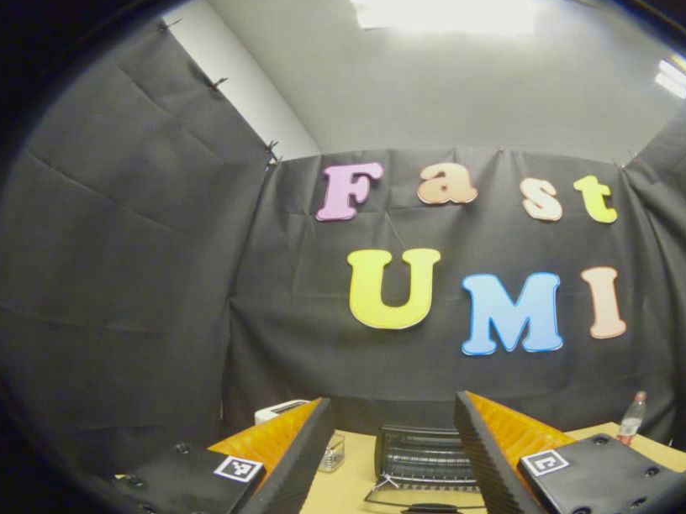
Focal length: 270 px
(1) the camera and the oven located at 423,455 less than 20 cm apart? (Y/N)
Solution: N
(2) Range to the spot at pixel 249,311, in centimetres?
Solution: Around 103.8 cm
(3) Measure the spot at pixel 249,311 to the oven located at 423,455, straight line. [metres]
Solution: Around 0.867 m
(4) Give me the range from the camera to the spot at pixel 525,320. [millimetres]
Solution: Around 751 mm
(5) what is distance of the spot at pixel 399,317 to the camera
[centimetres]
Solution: Around 91.1 cm
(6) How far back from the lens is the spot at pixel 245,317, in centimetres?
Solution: Around 103.1 cm
